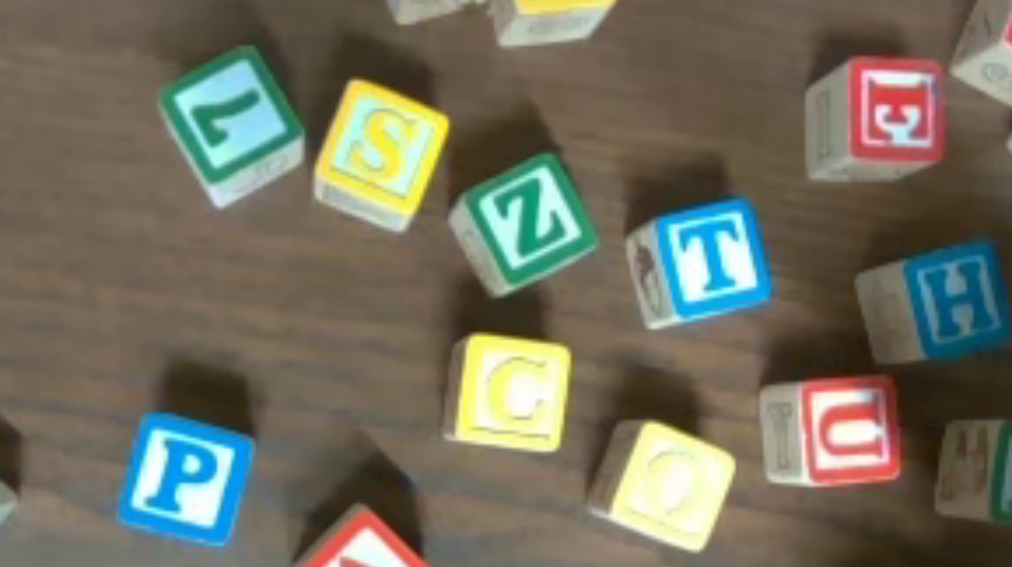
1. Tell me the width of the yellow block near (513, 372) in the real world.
1.2 inches
